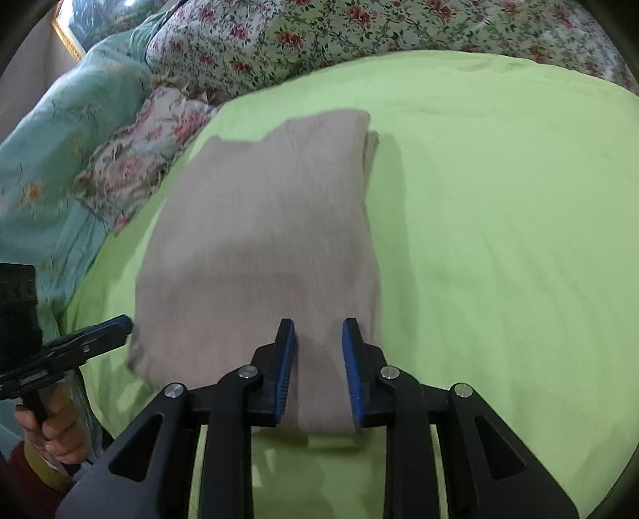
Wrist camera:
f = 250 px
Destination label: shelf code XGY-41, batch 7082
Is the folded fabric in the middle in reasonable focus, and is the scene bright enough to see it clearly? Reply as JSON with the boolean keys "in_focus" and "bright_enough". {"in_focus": true, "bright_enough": true}
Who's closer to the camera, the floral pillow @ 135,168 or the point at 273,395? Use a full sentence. Of the floral pillow @ 135,168 and the point at 273,395, the shallower in depth is the point at 273,395.
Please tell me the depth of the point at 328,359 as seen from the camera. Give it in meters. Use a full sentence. From the lens, the point at 328,359 is about 0.119 m away.
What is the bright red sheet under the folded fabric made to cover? The sheet under the folded fabric is light green, not red, and it appears to cover a bed.
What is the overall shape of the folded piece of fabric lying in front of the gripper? It is roughly rectangular.
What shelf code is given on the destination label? XGY-41
